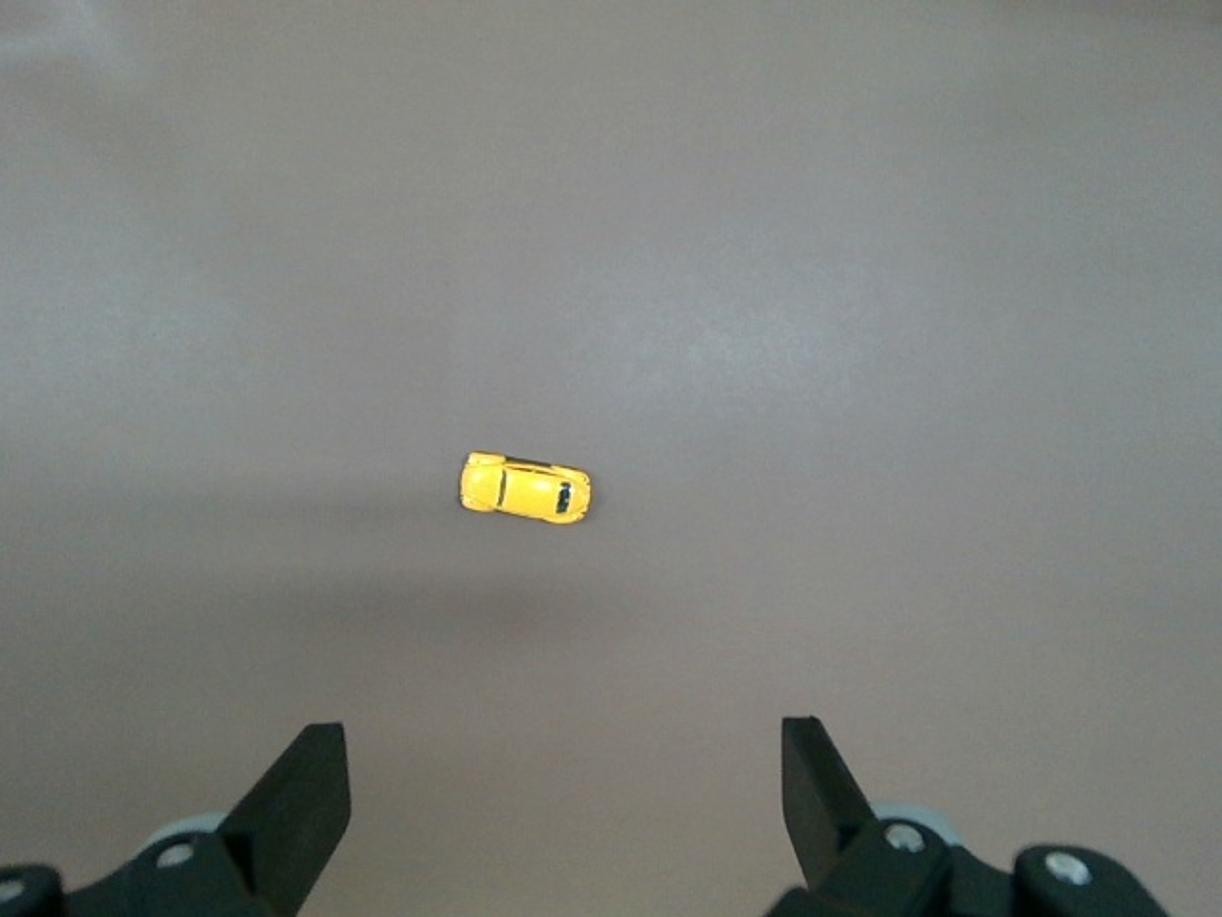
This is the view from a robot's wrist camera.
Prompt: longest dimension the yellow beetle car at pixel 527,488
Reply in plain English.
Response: 0.105 metres or so.

